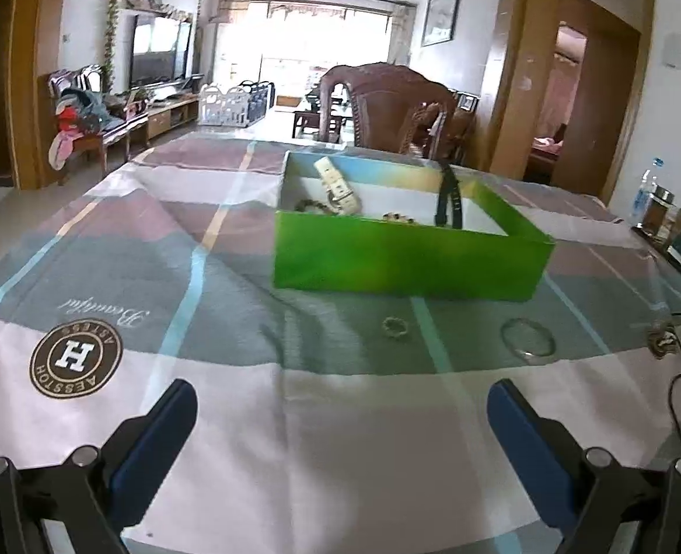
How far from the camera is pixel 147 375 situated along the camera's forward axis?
209 mm

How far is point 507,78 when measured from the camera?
76.06 inches

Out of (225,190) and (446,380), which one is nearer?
(446,380)

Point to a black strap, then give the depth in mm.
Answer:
(447, 192), 456 mm

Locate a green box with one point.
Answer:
(411, 265)

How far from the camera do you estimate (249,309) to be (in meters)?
0.278

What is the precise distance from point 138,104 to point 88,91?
845 mm

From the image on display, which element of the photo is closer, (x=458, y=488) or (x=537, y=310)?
(x=458, y=488)

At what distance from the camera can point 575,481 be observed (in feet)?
0.185

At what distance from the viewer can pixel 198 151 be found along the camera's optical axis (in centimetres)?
64.4

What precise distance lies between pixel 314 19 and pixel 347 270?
5984mm

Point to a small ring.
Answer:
(394, 327)

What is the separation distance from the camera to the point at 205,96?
431.2 cm

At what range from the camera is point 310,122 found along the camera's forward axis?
3.580 metres

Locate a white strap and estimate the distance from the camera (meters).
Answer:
[338, 188], 0.417 meters

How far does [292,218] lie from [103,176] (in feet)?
9.877

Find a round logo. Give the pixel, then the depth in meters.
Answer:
(76, 356), 0.205 meters

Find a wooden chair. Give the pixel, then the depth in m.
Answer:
(399, 108), 1.064 m

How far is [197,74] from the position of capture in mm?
4750

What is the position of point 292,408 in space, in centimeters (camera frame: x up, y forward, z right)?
(-8.2, 21.1, -3.0)

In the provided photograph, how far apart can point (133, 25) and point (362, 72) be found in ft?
12.484

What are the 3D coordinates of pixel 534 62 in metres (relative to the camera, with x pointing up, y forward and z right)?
(1.422, 1.809, 1.282)
